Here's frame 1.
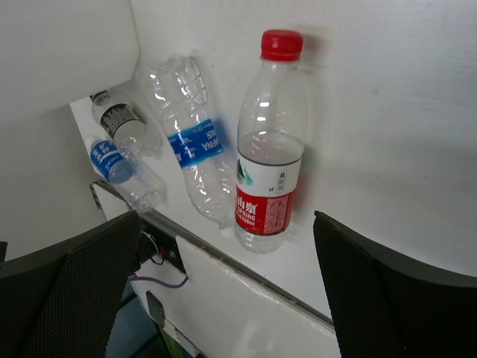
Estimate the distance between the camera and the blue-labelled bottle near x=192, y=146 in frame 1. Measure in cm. ~33.3 cm.
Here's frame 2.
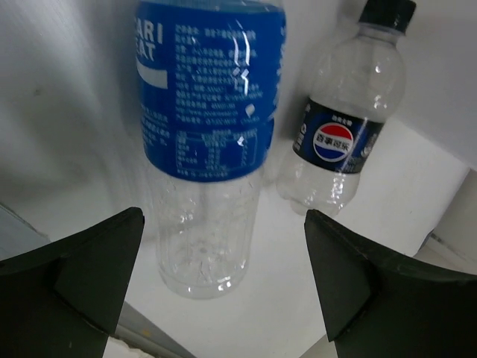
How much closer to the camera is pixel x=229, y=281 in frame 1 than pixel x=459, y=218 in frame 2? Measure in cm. 27.5 cm.
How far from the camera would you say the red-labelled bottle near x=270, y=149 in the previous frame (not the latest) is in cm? ~25.3 cm.
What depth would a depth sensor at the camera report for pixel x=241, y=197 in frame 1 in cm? ~29.3 cm.
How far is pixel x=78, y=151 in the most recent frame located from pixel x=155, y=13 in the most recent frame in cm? ~8.6 cm.
